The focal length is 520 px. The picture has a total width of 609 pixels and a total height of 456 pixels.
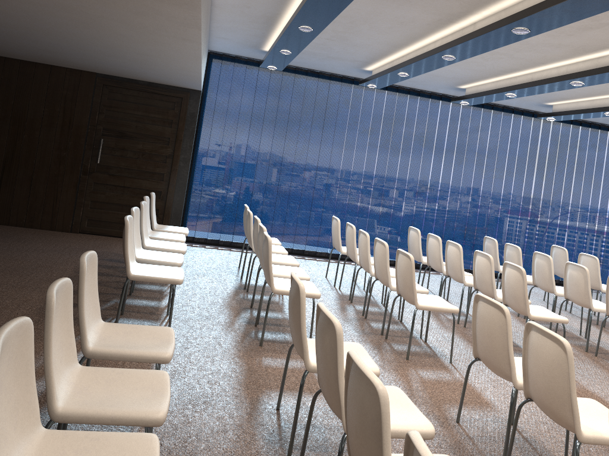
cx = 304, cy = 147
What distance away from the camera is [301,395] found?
2.79 m

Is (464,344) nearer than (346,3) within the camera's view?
No

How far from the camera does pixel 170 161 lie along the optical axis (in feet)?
26.8

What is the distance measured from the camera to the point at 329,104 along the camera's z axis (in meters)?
8.87

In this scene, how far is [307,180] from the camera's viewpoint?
8794 mm

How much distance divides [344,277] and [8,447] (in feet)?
20.4

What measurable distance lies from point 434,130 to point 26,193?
22.0 feet

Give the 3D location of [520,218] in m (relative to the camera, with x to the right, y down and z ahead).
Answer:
(3.96, 1.31, 9.54)

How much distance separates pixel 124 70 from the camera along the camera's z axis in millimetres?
7174

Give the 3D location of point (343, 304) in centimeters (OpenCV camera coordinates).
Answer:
(45, 183, 604)

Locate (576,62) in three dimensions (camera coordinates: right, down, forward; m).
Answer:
(3.10, -0.97, 5.94)

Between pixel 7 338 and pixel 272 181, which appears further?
pixel 272 181

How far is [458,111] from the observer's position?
936 cm

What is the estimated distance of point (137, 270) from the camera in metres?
4.37

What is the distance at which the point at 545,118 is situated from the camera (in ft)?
28.9

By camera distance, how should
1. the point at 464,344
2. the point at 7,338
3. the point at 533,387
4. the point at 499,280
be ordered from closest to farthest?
1. the point at 7,338
2. the point at 533,387
3. the point at 464,344
4. the point at 499,280

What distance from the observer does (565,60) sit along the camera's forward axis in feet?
19.4

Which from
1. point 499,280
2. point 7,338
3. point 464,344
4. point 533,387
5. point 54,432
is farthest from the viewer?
point 499,280

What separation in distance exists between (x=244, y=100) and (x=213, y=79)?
602 mm

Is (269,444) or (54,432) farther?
(269,444)

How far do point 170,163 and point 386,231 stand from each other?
3.83 meters

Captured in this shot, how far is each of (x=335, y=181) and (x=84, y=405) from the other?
7011mm

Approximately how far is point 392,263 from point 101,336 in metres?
6.99
